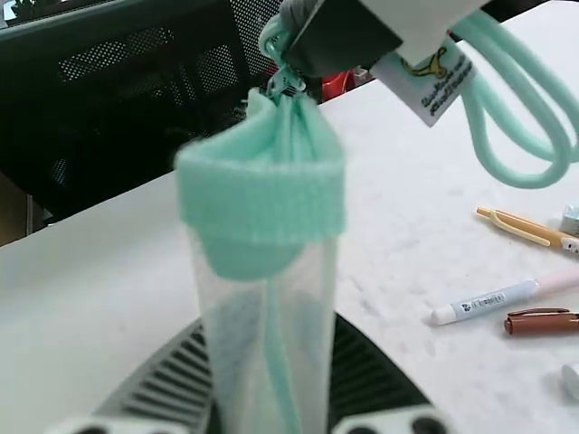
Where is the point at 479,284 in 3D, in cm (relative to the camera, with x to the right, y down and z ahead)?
(14.4, 5.1, 31.2)

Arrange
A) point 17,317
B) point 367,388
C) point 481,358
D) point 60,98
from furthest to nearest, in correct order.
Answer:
point 60,98 → point 17,317 → point 481,358 → point 367,388

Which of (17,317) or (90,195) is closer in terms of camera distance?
(17,317)

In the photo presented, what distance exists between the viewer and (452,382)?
10.46 inches

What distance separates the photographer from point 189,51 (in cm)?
55.7

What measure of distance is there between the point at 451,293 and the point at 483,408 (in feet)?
0.281

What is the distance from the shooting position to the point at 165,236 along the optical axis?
0.437 m

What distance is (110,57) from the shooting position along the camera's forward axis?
511 mm

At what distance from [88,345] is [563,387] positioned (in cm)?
35.9

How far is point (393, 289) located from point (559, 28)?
509 mm

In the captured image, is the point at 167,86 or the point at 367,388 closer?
the point at 367,388

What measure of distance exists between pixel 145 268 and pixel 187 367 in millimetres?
308

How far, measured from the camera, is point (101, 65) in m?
0.514

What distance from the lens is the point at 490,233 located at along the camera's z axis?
34.4 cm

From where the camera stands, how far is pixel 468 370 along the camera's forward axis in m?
0.269

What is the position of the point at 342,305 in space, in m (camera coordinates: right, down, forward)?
(0.042, 0.070, 0.326)

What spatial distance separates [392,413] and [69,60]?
51.7 centimetres

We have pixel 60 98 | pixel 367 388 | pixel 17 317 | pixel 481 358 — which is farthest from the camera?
pixel 60 98

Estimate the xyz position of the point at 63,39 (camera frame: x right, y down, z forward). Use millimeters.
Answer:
(-227, -179, 410)

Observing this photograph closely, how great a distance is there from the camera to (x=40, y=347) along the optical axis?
36.6 centimetres

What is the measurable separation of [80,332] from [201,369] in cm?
30.0

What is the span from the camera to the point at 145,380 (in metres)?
0.115

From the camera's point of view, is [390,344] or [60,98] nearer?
[390,344]
